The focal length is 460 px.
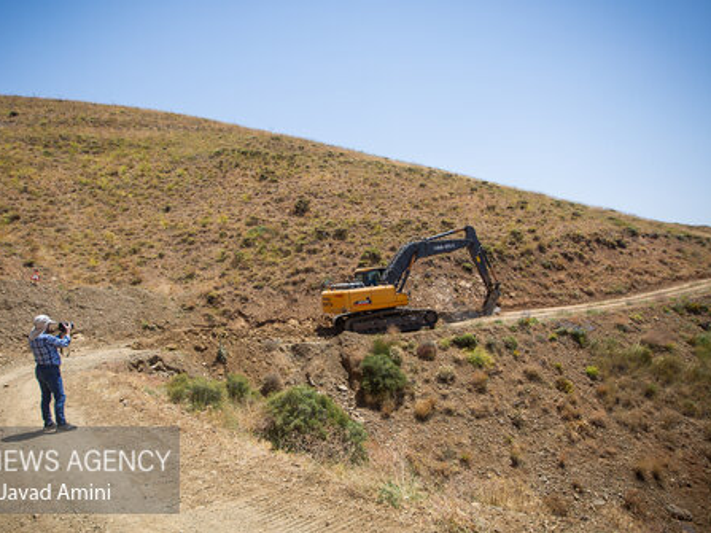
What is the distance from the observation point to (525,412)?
55.1ft

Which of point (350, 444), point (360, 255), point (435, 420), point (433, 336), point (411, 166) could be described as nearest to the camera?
point (350, 444)

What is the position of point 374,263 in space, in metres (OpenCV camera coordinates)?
(1.13, -0.18, 28.79)

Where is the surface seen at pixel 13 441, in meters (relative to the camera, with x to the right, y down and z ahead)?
(-6.00, 3.07, 7.56)

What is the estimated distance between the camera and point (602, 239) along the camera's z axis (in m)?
36.5

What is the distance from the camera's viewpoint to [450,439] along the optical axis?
48.8ft

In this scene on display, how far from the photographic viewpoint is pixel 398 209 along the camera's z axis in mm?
37508

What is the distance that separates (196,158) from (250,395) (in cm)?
3530

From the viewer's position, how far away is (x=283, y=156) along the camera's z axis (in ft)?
151

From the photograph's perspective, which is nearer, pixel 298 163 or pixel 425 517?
pixel 425 517

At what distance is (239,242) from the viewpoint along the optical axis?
30.6 metres

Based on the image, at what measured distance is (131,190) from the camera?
3693 cm

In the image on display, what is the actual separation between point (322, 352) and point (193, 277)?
12.2 meters

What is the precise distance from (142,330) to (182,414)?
37.8 feet

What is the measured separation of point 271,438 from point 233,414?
1.34 m

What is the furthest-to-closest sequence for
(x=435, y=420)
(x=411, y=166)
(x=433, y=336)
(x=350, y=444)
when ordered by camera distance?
(x=411, y=166) > (x=433, y=336) > (x=435, y=420) > (x=350, y=444)

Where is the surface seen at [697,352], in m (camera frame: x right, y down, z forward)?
(15.37, 3.90, 22.01)

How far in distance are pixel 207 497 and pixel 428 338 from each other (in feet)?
46.8

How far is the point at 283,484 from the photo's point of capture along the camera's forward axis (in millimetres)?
7460

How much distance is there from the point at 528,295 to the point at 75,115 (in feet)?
171

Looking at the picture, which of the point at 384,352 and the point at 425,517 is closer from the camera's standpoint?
the point at 425,517

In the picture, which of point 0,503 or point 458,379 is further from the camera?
point 458,379

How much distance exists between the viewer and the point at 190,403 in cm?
1133
